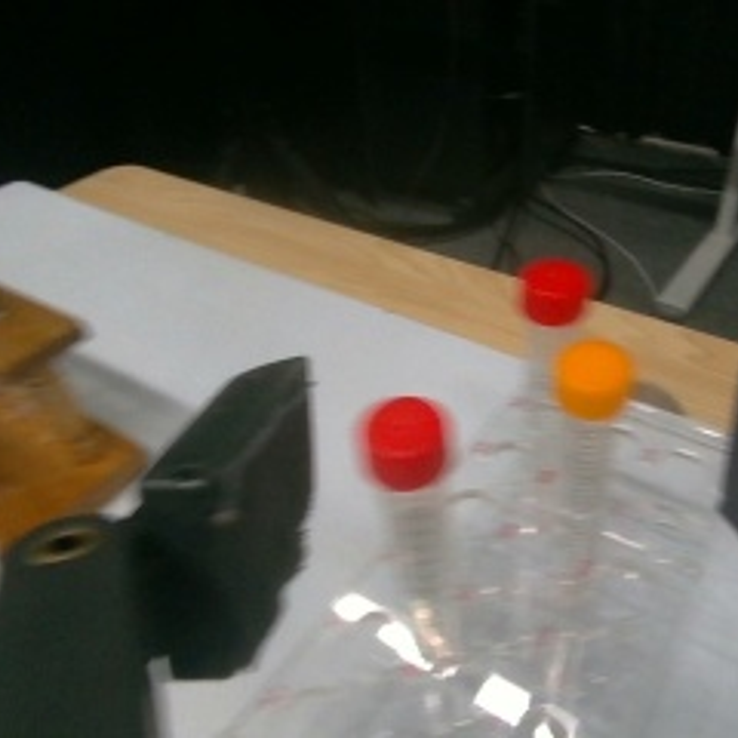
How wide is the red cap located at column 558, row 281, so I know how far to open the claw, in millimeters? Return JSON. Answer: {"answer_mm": 19}
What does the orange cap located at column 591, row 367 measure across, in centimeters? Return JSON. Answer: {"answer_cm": 1.9}
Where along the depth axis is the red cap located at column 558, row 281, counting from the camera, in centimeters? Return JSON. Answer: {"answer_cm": 19.4}
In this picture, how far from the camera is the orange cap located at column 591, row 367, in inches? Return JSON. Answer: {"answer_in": 6.8}
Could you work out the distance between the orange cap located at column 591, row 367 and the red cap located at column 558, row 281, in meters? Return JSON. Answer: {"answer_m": 0.034}
